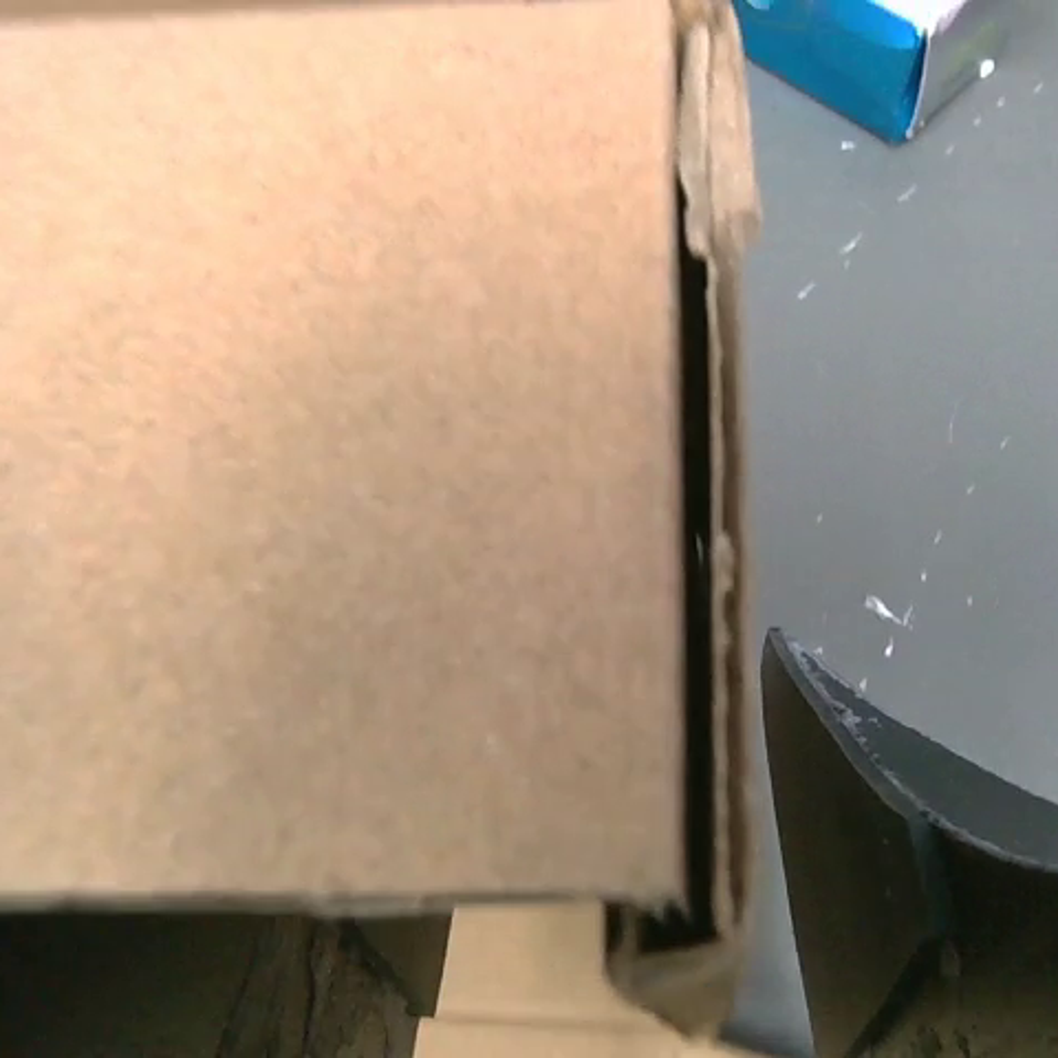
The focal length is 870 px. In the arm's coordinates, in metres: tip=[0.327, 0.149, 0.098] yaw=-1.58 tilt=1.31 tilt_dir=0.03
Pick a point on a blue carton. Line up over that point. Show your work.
Blue carton: at (882, 60)
Spot straight below the gripper: (677, 748)
Offset right in the image ≈ 0.073 m
Offset up in the image ≈ 0.205 m
Image right, in the arm's axes = (cos(yaw), sin(yaw)) = (cos(-1.58), sin(-1.58)) = (-0.009, -1.000)
Image up, in the arm's axes = (-sin(yaw), cos(yaw)) = (1.000, -0.009)
Move = offset right × image right + offset up × image up = 0.073 × (-0.009, -1.000) + 0.205 × (1.000, -0.009) = (0.204, -0.075) m
New position = tip + move = (0.327, 0.149) + (0.204, -0.075) = (0.531, 0.074) m
Length of the move = √(0.204² + (-0.075)²) = 0.217 m
Lined up to begin with (within 0.02 m)? 0.217 ≥ 0.02, so no
